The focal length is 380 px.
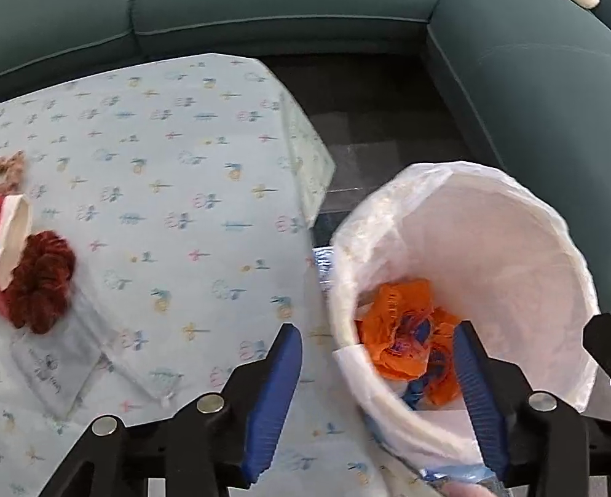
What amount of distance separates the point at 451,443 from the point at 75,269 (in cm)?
33.1

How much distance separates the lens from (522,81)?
55.1 cm

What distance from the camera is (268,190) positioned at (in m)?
0.34

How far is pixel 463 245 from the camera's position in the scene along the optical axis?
16.23 inches

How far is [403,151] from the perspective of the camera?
0.98 meters

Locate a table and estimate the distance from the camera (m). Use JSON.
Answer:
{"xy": [128, 152], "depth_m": 0.354}

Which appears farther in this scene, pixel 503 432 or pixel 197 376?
pixel 197 376

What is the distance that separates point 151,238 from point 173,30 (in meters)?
0.60

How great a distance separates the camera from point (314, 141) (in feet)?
1.81

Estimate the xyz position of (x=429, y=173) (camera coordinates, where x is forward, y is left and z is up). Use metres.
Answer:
(0.317, -0.108, 0.067)

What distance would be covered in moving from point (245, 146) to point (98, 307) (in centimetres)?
20.6

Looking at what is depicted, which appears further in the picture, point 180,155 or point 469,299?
point 469,299

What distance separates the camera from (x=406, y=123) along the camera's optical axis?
1.03 m

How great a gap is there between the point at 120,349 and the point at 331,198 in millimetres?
690

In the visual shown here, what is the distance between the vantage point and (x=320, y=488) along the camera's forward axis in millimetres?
234

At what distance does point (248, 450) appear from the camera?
0.236 ft

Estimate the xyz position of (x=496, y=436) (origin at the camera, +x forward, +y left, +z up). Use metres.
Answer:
(0.069, -0.040, -0.043)

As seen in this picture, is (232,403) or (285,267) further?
(285,267)
